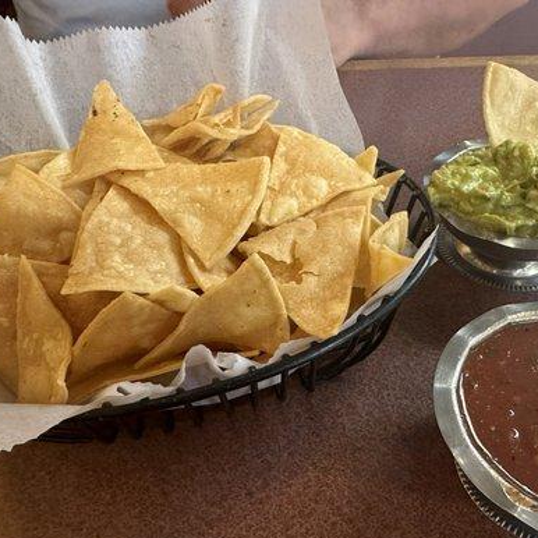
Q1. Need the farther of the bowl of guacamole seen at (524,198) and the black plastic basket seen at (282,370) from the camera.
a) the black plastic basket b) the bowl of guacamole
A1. b

